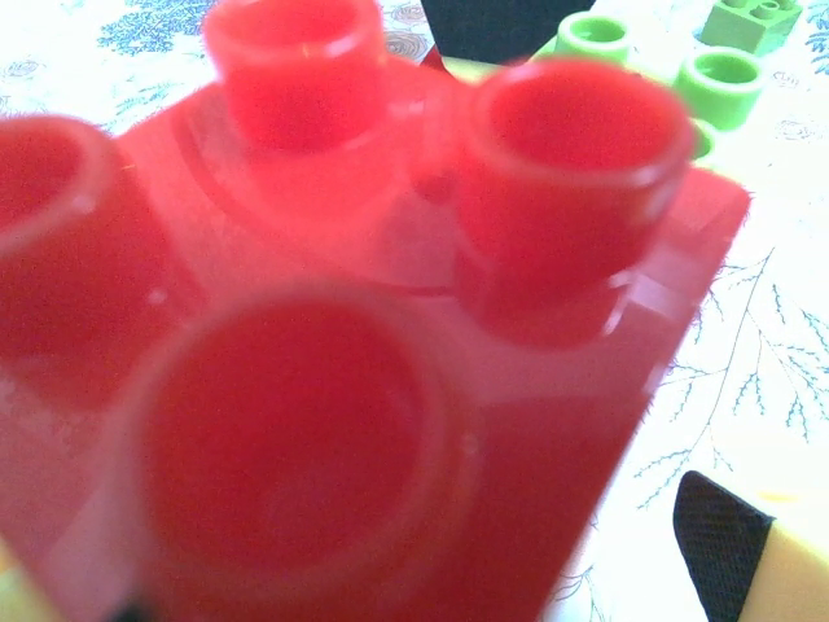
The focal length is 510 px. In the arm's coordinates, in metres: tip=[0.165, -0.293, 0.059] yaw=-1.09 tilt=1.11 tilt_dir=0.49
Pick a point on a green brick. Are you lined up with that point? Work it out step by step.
Green brick: pixel (755, 26)
Spot straight below the gripper: (433, 553)
Gap right in the image ≈ 0.167 m
Gap up in the image ≈ 0.236 m
Image right, in the arm's axes = (cos(yaw), sin(yaw)) = (cos(-1.09), sin(-1.09)) = (0.462, -0.887)
Image up, in the arm's axes = (-sin(yaw), cos(yaw)) = (0.887, 0.462)
Move = gap right · image right + gap up · image up = 0.167 · (0.462, -0.887) + 0.236 · (0.887, 0.462) = (0.286, -0.039) m
Goal = tip + move = (0.165, -0.293) + (0.286, -0.039) = (0.451, -0.332) m
Length of the move = √(0.286² + (-0.039)²) = 0.289 m
Lined up (within 0.02 m)? 0.289 ≥ 0.02, so no
